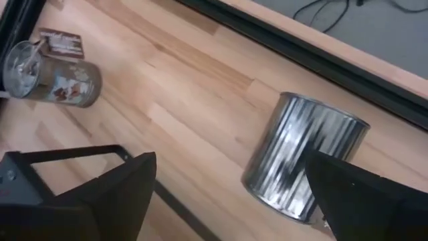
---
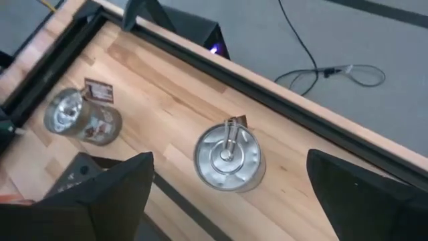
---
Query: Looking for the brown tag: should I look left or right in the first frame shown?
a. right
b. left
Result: b
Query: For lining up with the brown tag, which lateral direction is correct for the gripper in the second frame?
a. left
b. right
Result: a
